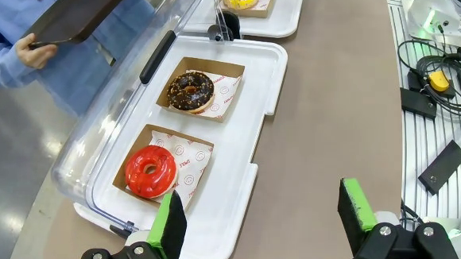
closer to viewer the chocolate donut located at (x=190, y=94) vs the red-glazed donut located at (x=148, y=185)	the red-glazed donut
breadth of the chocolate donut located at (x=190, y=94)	0.091m
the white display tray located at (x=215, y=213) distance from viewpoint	0.430m
